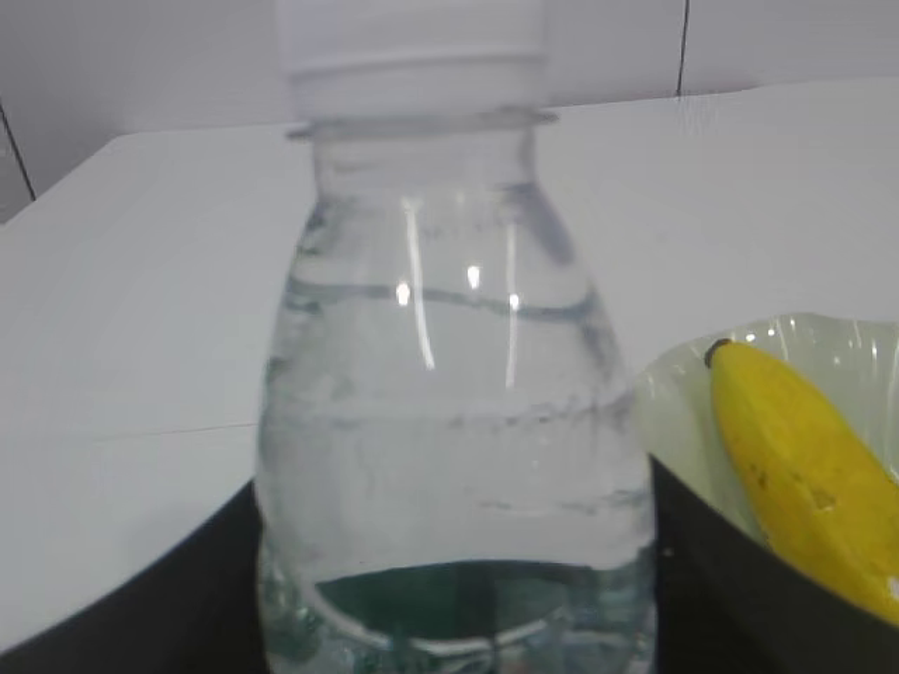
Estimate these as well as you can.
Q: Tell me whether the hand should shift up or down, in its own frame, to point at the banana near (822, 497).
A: down
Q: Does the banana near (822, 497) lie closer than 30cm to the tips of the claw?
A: yep
